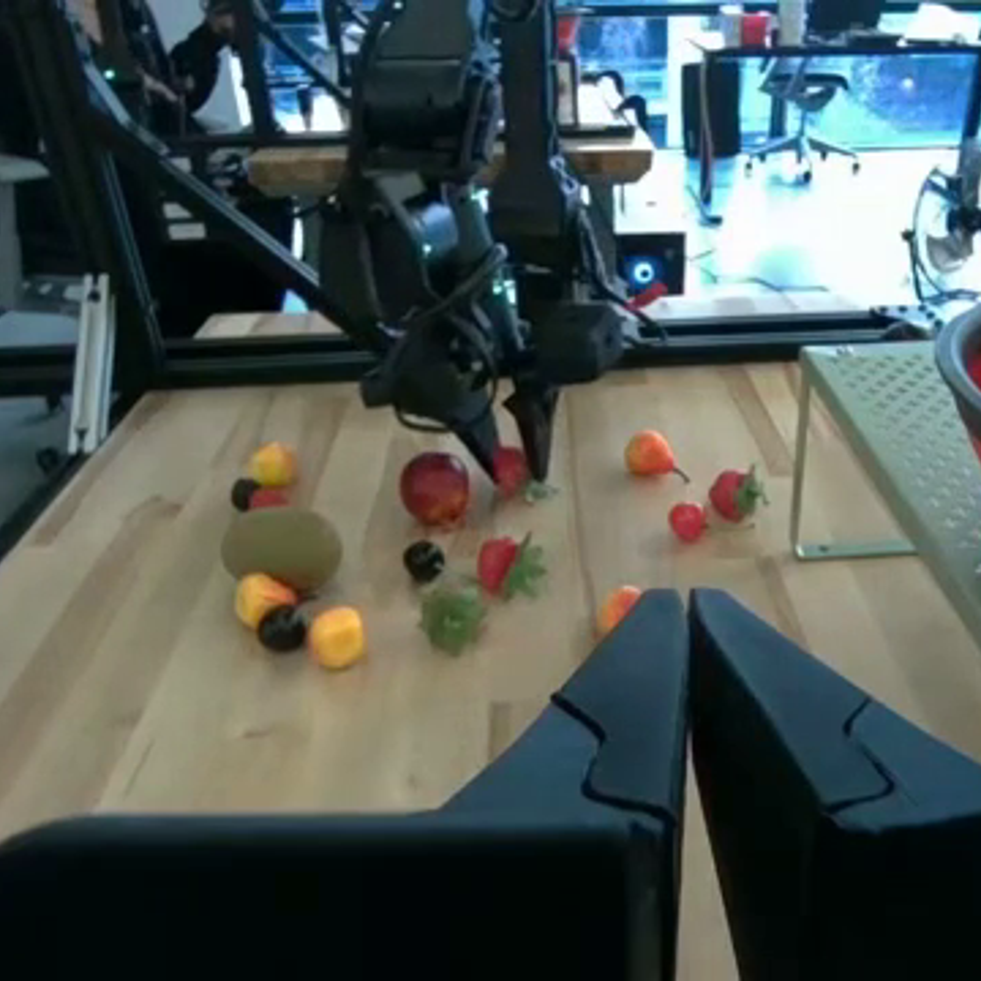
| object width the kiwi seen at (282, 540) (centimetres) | 4 |
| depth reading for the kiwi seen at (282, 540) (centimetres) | 51 |
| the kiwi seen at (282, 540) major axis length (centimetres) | 7 |
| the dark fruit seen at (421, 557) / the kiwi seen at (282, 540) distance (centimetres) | 8 |
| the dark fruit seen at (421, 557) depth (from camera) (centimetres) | 53 |
